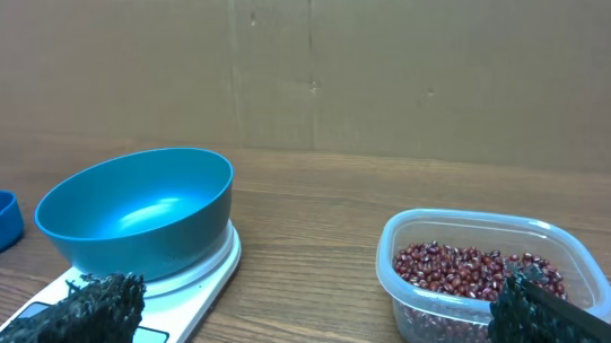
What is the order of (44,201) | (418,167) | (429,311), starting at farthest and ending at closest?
(418,167), (44,201), (429,311)

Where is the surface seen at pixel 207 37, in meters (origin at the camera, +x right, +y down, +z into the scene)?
(-0.168, -0.231, 0.630)

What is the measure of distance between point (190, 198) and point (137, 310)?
0.338m

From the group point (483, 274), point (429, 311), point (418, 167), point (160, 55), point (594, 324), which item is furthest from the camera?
point (160, 55)

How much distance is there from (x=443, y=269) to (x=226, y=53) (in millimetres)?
502

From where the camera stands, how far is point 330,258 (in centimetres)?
39.7

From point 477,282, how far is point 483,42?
0.373 metres

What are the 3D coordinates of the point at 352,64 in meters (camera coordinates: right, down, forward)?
(0.076, -0.171, 0.579)

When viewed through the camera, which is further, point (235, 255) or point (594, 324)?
point (235, 255)

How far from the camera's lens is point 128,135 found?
2.530 feet

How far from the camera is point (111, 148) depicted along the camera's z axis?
0.721 m

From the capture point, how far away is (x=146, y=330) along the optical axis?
30.1 centimetres

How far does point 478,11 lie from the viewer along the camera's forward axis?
0.497 metres

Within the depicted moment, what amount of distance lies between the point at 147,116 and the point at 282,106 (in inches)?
11.34

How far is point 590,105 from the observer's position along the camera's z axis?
1.654 feet

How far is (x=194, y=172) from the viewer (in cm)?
42.0

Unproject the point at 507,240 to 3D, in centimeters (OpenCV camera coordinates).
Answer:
(18.1, 6.2, 32.1)

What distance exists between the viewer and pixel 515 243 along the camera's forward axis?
1.043ft

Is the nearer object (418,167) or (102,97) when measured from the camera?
(418,167)

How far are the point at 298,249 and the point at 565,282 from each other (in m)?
0.251

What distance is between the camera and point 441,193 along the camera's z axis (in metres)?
0.509

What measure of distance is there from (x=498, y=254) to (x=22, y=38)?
3.004 ft

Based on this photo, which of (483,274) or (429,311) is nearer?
(429,311)
